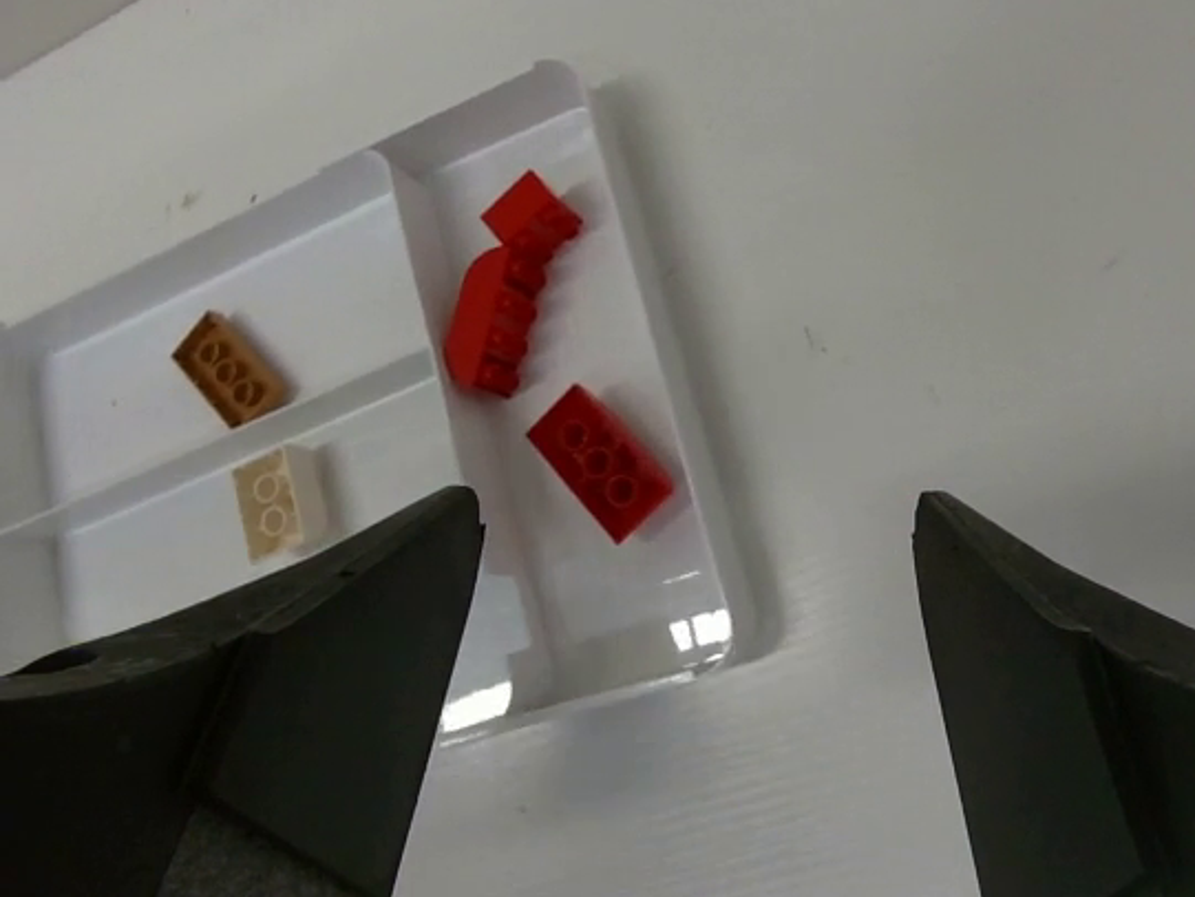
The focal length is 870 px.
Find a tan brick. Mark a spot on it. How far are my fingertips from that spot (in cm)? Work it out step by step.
Where the fingertips would meet: pixel (692, 512), depth ≈ 14.9 cm
Tan brick: pixel (279, 498), depth ≈ 39.2 cm
Forward = object depth - fingertip depth = 39.2 - 14.9 = 24.3 cm
Right of the fingertips ≈ -19.8 cm
Down from the fingertips ≈ 2.5 cm
Straight-line distance = √(forward² + right² + down²) = √(24.3² + (-19.8)² + 2.5²) = 31.4 cm
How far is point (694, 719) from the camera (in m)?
0.350
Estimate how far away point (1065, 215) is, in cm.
34.6
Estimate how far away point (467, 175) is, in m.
0.423
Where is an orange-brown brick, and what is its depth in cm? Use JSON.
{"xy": [226, 367], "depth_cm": 42.9}
